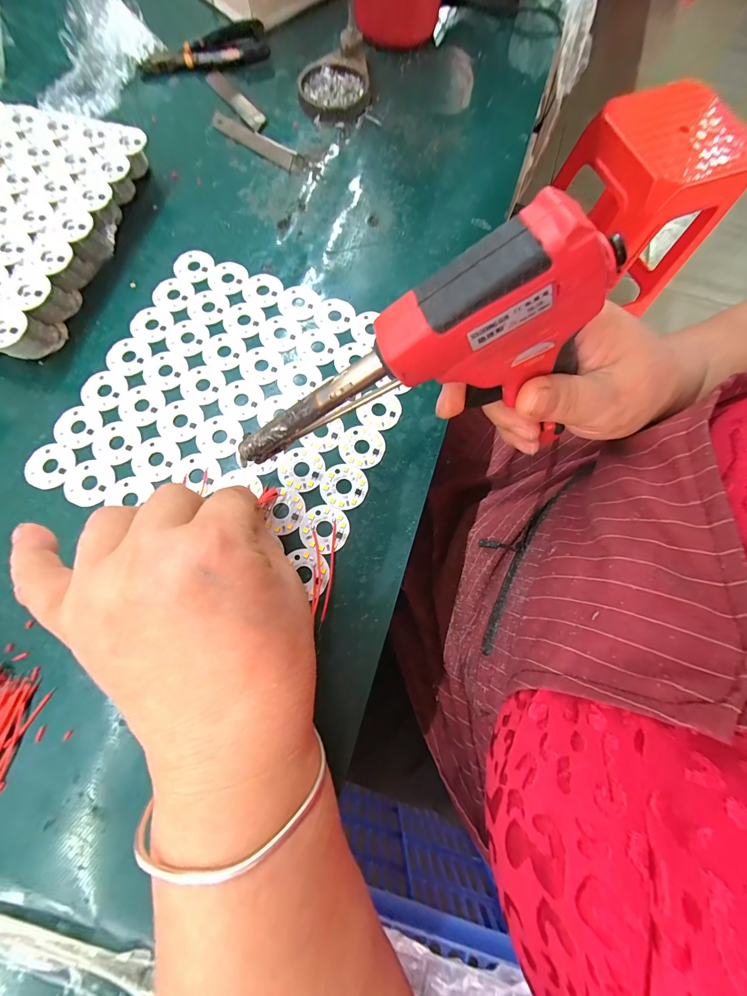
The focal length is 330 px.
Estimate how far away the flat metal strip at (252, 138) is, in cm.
30.6
